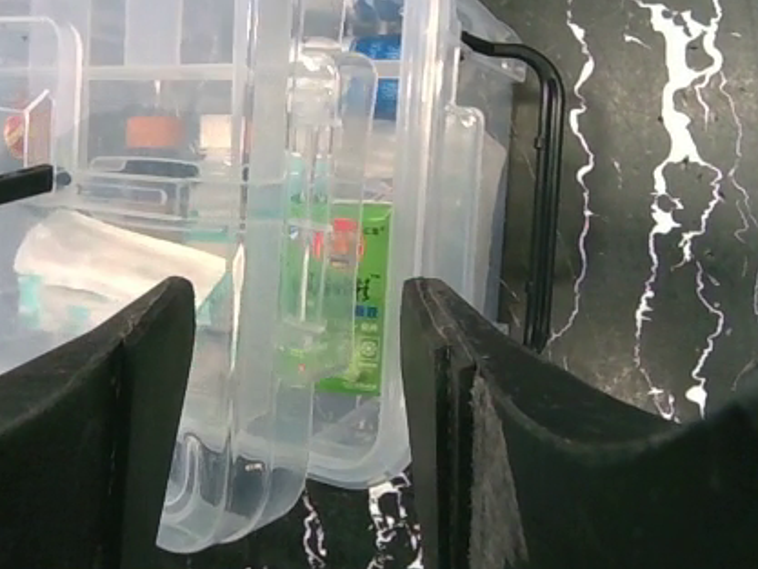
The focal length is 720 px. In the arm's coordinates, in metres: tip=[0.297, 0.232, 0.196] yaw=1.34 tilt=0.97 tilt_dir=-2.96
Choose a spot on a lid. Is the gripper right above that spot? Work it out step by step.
Lid: pixel (93, 4)
Where the gripper would land: (516, 241)
Offset right in the image ≈ -0.112 m
Offset up in the image ≈ 0.084 m
Image right, in the arm's axes = (cos(yaw), sin(yaw)) = (cos(1.34), sin(1.34)) = (0.229, 0.973)
Image up, in the arm's axes = (-sin(yaw), cos(yaw)) = (-0.973, 0.229)
Move = offset right × image right + offset up × image up = -0.112 × (0.229, 0.973) + 0.084 × (-0.973, 0.229) = (-0.107, -0.090) m
New position = tip + move = (0.297, 0.232) + (-0.107, -0.090) = (0.190, 0.142) m
Length of the move = √((-0.107)² + (-0.090)²) = 0.140 m
Lined up (within 0.02 m)? 0.140 ≥ 0.02, so no
